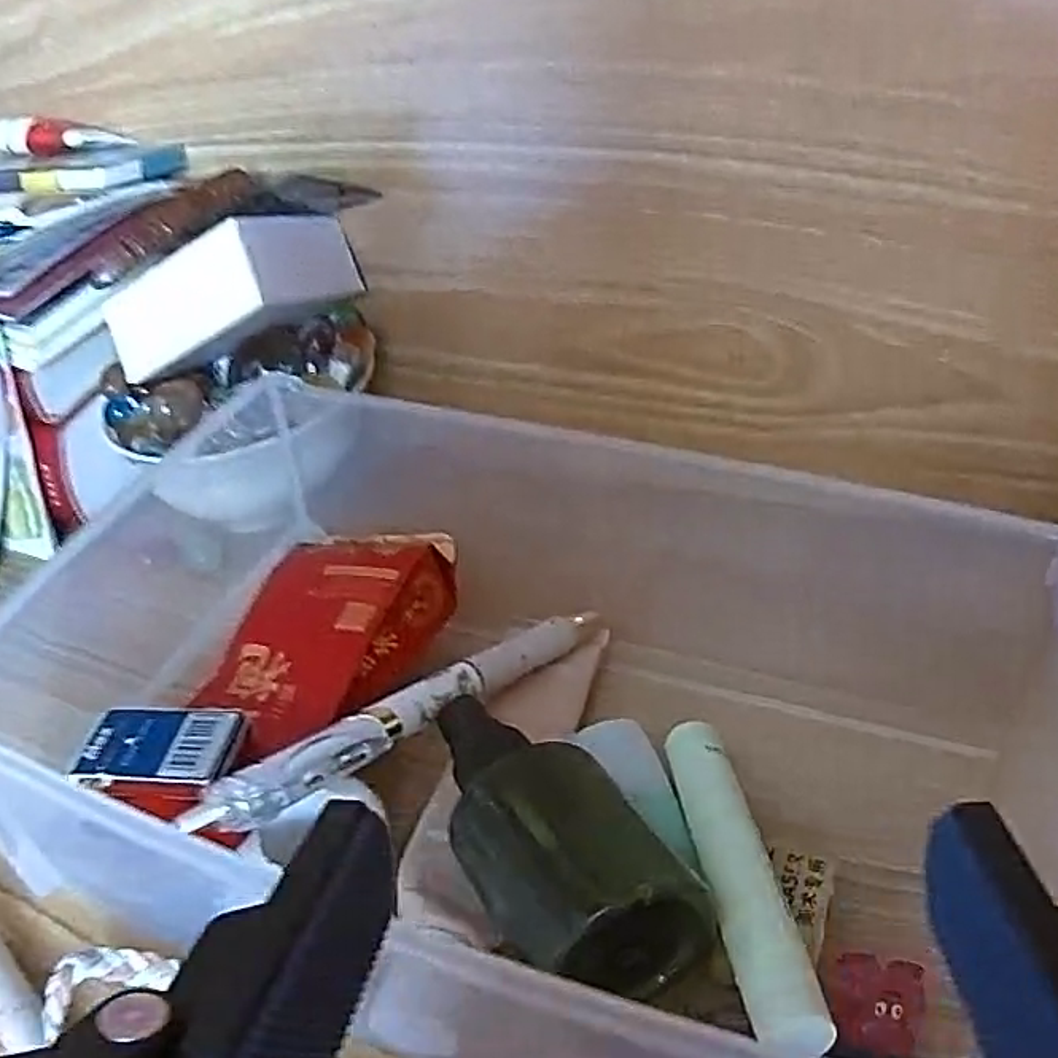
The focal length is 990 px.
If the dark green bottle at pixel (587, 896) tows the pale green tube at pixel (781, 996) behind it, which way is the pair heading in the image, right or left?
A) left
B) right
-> A)
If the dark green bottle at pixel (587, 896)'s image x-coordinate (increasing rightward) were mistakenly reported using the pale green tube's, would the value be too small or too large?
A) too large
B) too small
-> A)
